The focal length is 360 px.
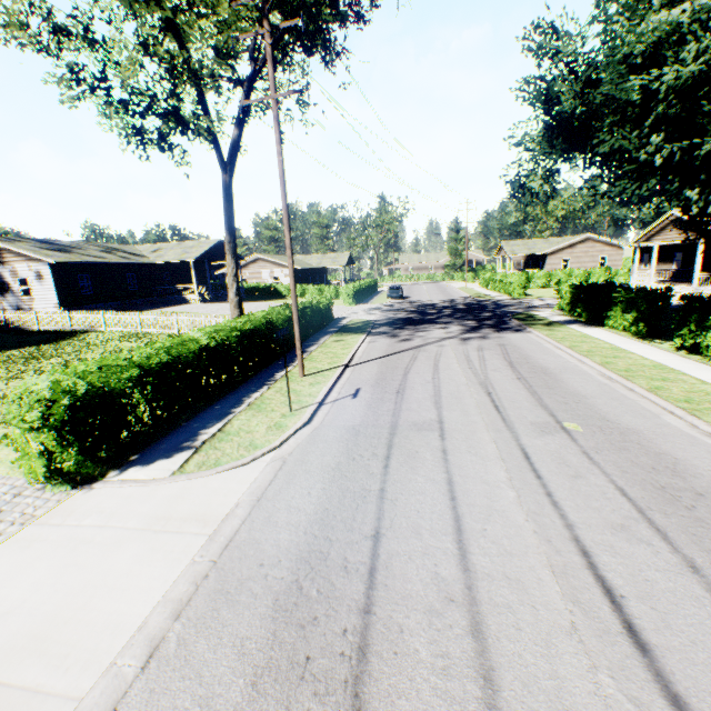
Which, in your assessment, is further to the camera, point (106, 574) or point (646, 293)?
point (646, 293)

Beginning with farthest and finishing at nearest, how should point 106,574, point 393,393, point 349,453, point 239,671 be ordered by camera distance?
point 393,393
point 349,453
point 106,574
point 239,671

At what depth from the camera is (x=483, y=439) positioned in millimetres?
7758

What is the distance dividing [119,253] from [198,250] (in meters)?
6.97

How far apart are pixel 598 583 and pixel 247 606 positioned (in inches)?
163

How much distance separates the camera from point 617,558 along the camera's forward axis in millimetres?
4508

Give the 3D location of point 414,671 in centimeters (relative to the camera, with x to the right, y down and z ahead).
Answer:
(57, 301, 339)

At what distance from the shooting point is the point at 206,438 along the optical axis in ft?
27.7

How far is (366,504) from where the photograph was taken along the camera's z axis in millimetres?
5832

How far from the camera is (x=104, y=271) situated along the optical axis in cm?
3083

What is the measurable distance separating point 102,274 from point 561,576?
122 feet

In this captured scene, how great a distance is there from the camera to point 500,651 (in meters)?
3.52

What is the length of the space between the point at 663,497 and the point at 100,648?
7.80 meters

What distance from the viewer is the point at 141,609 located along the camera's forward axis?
4191mm

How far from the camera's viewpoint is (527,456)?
22.9 feet

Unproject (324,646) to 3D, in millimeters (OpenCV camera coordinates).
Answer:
(-315, 2997, 3668)

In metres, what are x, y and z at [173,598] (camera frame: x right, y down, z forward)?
(-2.20, 2.94, 4.31)

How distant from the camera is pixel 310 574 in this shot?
4539 mm

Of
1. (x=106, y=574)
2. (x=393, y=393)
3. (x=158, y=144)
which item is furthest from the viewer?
(x=158, y=144)

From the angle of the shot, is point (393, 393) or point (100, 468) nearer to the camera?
point (100, 468)

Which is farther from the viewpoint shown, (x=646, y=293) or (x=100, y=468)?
(x=646, y=293)

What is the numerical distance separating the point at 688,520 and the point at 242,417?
9.01 m

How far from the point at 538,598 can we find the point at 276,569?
318 cm
